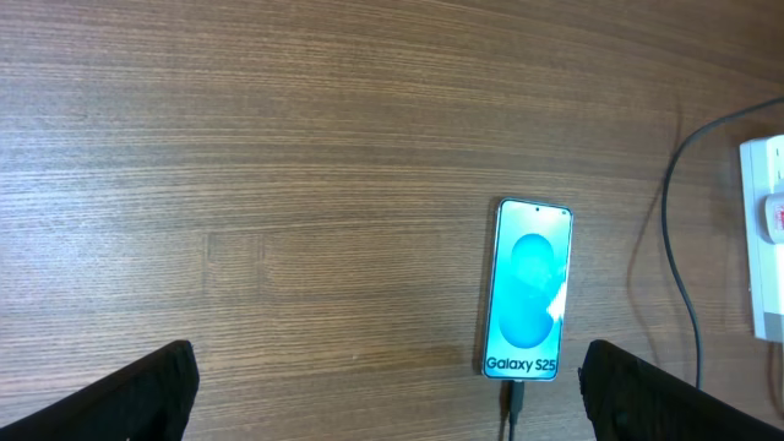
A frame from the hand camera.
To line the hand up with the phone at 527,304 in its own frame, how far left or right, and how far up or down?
11.1 centimeters to the right, then 13.3 centimeters down
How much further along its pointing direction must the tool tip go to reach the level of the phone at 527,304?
19.3 centimeters
